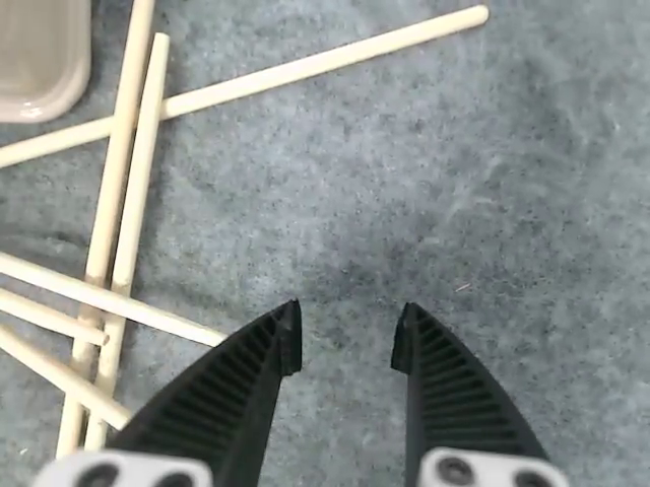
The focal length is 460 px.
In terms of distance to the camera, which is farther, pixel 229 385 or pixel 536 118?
pixel 536 118

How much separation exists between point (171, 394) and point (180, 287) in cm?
6.4

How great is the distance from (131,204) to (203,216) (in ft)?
0.070

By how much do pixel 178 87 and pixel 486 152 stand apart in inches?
4.05

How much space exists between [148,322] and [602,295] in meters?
0.146

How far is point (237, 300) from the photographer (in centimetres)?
14.8

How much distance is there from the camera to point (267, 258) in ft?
0.489

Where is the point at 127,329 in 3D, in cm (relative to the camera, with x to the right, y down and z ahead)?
(-6.6, 2.7, 14.7)

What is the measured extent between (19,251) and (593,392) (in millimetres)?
191

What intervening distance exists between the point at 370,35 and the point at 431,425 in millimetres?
122

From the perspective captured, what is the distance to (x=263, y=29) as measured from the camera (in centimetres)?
15.0

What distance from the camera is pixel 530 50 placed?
0.498 ft

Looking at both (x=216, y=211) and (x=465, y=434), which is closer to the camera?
(x=465, y=434)

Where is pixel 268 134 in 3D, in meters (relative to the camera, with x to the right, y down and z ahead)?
(-0.022, -0.036, 0.150)

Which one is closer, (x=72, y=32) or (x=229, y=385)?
(x=229, y=385)

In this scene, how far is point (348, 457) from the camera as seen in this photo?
148mm

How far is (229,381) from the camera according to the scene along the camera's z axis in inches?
3.78

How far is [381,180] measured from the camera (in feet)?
0.494

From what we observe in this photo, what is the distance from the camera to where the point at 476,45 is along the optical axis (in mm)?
152

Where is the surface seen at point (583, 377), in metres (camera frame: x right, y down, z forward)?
(0.081, 0.044, 0.150)

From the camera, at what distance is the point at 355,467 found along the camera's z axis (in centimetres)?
14.8
